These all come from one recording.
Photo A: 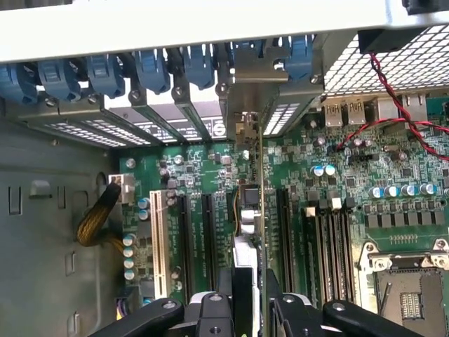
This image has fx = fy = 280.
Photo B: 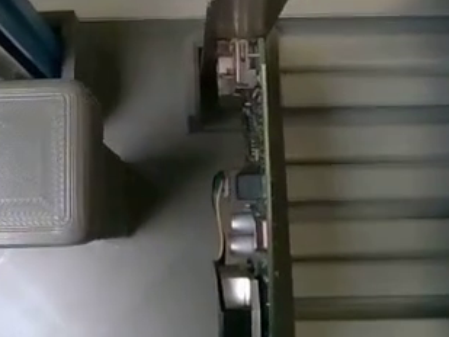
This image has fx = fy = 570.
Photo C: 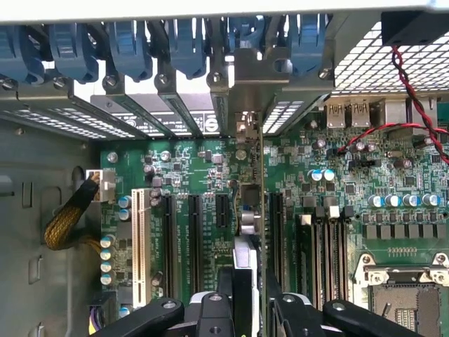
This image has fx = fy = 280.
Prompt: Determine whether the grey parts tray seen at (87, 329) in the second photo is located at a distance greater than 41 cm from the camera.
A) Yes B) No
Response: B

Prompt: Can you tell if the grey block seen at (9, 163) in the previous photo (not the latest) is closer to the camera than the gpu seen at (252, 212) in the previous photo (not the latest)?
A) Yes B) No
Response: A

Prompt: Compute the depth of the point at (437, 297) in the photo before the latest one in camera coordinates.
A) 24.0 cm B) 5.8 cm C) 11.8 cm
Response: A

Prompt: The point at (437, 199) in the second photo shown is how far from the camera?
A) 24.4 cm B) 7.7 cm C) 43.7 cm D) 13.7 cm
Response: A

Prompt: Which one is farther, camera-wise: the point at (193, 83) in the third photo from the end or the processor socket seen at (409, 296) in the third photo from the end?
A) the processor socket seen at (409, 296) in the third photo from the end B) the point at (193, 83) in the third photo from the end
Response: A

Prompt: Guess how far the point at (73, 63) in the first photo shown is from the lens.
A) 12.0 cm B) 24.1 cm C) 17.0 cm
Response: A

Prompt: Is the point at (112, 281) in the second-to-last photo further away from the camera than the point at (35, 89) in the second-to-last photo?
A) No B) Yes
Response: B

